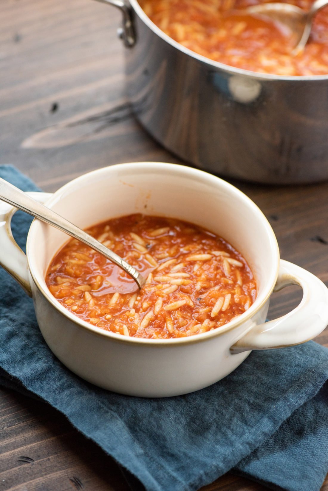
I need the width of the pot rim at <146, 340>. In mm, please. -> roughly 118 millimetres
